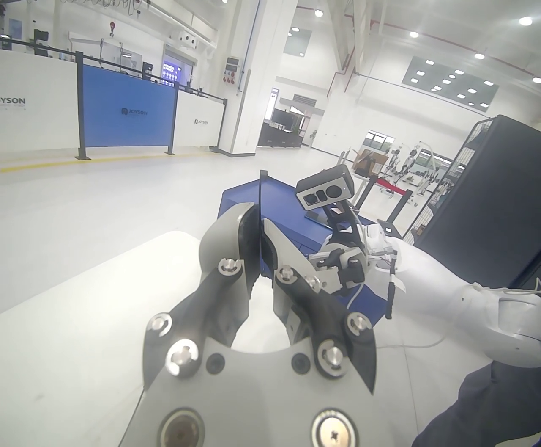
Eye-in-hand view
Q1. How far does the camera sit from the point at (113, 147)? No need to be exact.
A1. about 301 cm

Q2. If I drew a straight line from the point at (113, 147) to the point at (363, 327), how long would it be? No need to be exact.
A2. about 395 cm

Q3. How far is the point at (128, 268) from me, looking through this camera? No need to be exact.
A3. about 49 cm

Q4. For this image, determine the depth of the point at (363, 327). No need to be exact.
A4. about 7 cm

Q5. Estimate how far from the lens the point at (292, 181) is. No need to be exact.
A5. about 394 cm

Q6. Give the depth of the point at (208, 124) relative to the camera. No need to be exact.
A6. about 403 cm

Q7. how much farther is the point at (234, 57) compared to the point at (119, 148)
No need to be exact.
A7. about 71 cm

